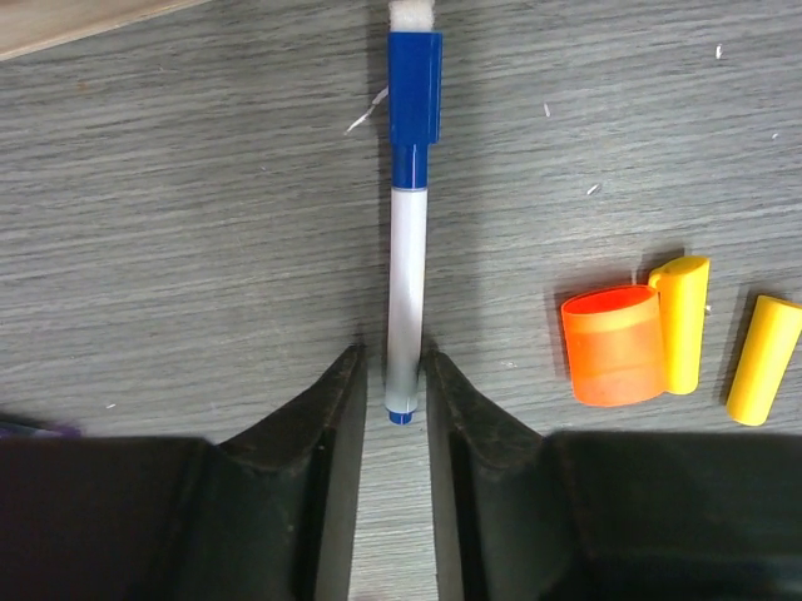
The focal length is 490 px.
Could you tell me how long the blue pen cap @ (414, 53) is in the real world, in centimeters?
2 cm
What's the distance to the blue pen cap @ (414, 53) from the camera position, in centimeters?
11 cm
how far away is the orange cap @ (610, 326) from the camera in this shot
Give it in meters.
0.13 m
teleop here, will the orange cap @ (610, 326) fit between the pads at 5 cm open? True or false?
true
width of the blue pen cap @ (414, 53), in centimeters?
1 cm
